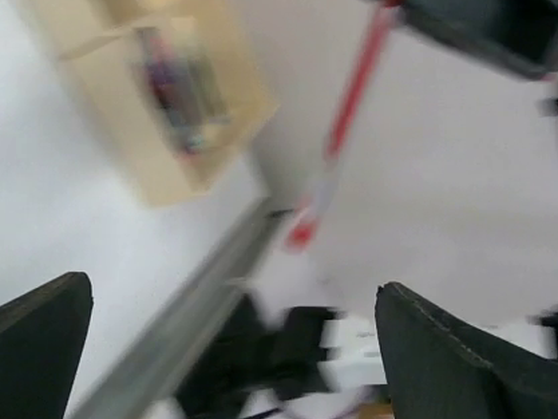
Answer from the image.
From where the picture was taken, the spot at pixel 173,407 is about 51.3 cm away.
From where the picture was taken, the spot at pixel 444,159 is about 72.0 cm away.
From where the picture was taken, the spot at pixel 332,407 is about 82.1 cm away.
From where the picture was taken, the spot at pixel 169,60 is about 60.3 cm away.
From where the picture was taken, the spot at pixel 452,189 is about 73.5 cm away.
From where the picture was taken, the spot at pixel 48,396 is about 11.7 cm away.
